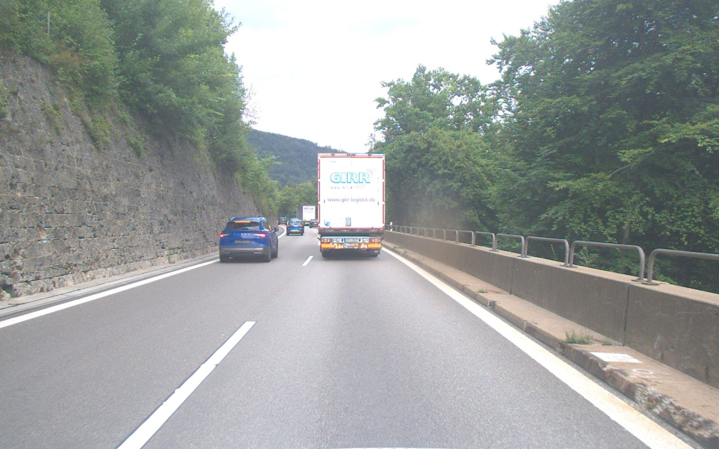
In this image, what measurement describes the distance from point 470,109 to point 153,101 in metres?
48.3

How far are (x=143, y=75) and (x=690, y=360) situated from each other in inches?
717

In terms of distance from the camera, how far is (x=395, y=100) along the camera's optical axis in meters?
64.3

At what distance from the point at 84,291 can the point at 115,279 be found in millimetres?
2340

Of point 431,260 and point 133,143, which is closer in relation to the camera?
point 133,143

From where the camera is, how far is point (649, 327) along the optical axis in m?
6.72

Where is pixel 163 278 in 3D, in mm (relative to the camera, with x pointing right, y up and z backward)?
(-5147, -1354, -16313)

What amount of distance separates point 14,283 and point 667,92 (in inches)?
991

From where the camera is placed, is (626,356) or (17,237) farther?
(17,237)

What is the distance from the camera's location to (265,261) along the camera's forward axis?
22.0 metres

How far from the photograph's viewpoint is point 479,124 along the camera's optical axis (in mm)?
68246

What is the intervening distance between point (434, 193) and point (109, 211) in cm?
3922

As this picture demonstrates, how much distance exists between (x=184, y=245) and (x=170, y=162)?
3.31m

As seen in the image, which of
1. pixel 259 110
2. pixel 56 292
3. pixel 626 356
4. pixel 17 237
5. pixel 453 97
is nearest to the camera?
pixel 626 356

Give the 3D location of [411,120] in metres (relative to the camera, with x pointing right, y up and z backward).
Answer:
(5.74, 10.89, -67.78)

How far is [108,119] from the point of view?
59.7 feet

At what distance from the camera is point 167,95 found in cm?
2100

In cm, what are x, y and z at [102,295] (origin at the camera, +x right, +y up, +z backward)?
(-518, -137, -1258)

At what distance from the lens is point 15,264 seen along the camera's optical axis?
11540 mm

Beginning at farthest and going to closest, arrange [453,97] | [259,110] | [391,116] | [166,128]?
[453,97], [391,116], [259,110], [166,128]

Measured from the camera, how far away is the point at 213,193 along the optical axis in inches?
1246

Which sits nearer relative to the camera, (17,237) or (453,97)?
(17,237)

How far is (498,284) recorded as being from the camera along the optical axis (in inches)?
529
